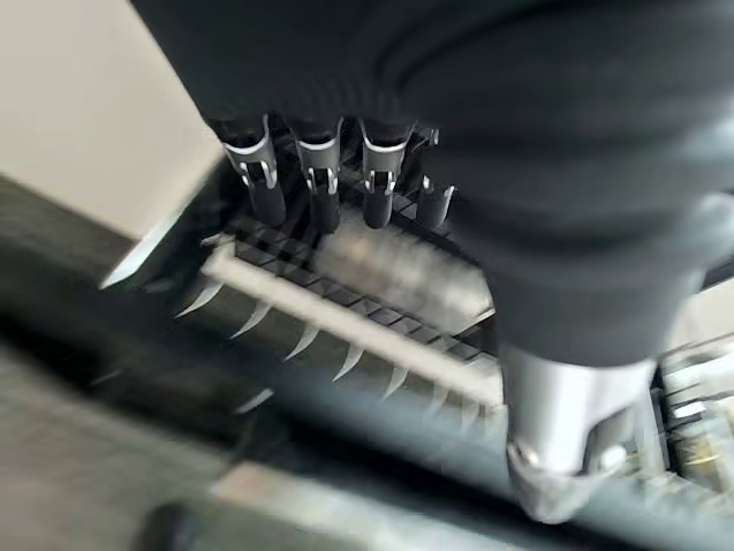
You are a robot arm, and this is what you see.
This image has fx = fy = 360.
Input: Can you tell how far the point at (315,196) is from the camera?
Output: ~0.180 m
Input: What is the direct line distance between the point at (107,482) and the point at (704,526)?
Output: ~0.673 m
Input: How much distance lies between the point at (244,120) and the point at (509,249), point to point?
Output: ~0.087 m
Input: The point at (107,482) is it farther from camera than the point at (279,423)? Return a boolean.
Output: true
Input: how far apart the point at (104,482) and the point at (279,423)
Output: ~0.591 m
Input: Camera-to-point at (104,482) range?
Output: ~0.518 m
